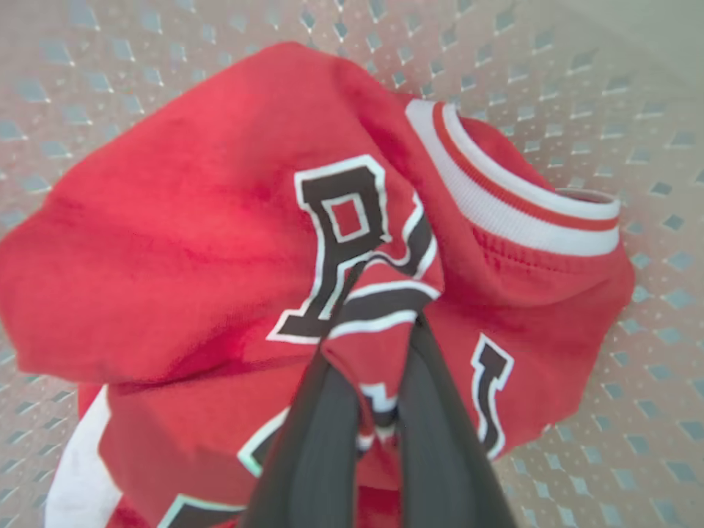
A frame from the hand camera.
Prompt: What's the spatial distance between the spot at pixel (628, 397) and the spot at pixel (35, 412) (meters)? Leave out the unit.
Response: 0.223

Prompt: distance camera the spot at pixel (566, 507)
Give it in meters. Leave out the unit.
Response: 0.140

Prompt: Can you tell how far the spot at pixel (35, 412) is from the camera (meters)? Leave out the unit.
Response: 0.138

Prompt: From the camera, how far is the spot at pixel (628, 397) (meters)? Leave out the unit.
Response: 0.126

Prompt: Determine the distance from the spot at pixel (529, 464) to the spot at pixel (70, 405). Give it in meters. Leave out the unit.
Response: 0.204

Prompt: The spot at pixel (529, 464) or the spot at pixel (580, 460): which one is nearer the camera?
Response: spot at pixel (580, 460)

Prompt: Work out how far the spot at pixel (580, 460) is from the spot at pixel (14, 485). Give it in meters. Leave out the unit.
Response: 0.219

